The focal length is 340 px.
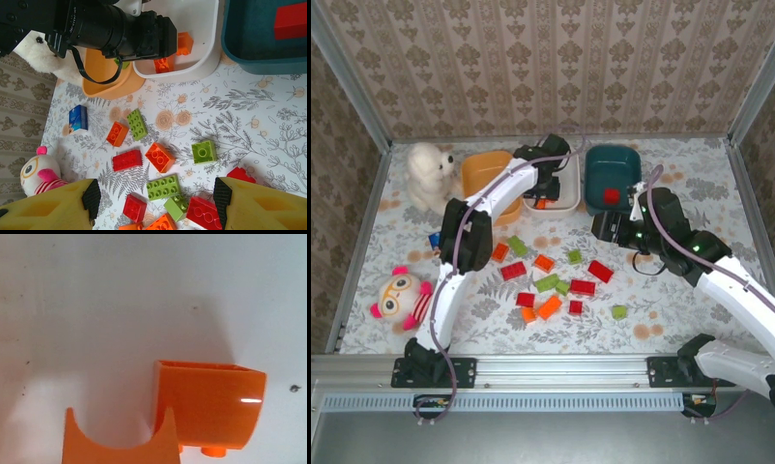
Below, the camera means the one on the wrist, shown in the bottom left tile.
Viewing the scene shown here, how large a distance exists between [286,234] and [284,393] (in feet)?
0.195

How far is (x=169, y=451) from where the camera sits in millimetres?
90

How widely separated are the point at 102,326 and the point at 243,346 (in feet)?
0.179

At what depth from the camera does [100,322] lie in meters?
0.130

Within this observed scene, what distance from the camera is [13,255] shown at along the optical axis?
0.409ft

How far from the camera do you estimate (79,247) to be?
0.128m

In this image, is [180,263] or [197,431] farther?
[180,263]

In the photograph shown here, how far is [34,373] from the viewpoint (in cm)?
12.7

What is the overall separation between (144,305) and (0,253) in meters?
0.059

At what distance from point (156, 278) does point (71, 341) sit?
0.041m

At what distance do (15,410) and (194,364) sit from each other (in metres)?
0.072

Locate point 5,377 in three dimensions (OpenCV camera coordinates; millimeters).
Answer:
(-59, 11, 127)

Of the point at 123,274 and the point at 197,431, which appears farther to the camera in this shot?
the point at 123,274

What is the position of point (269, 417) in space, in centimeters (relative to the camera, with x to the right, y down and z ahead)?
(4.5, 2.7, 13.4)

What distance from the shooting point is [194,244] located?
131mm

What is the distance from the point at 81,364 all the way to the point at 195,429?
0.052 m

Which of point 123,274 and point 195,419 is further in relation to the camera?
point 123,274

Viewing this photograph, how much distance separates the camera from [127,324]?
0.130 metres

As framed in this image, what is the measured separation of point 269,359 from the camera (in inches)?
5.25

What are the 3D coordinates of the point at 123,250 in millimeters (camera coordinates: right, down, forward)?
(-12, -37, 130)

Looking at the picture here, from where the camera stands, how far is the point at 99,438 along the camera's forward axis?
13.1 centimetres
